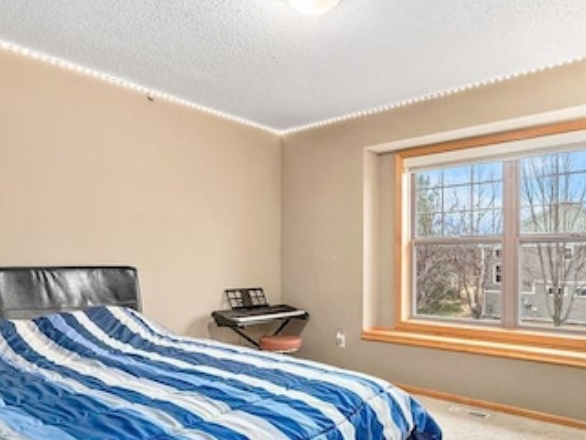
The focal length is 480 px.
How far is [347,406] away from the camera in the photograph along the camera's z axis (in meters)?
1.55

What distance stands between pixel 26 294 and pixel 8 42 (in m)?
1.51

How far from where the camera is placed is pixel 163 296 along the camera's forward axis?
379cm

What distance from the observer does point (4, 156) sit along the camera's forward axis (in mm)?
3016

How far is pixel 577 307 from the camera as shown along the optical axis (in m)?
3.43

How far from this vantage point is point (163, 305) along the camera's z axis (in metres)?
3.79

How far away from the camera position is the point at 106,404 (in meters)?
1.53

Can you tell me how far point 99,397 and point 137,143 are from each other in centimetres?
244

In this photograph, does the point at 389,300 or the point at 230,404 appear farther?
the point at 389,300

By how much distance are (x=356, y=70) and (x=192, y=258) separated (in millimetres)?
1964

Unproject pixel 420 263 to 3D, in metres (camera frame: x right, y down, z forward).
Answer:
(1.16, 0.41, 4.29)

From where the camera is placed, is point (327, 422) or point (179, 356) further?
point (179, 356)

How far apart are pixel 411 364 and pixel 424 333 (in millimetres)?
307

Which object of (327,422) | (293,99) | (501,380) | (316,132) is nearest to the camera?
(327,422)

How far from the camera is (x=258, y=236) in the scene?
4.62m

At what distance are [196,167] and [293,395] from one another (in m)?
2.83

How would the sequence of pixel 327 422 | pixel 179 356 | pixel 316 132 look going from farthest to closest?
1. pixel 316 132
2. pixel 179 356
3. pixel 327 422

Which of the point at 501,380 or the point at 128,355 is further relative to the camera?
the point at 501,380

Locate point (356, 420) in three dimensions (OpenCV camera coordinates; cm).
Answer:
(21, 66, 151)

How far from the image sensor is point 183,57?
3192 millimetres

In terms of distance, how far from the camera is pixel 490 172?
154 inches

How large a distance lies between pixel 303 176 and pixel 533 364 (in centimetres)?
259

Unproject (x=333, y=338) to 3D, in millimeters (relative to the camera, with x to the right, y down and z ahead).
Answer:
(377, 1104, 4347)
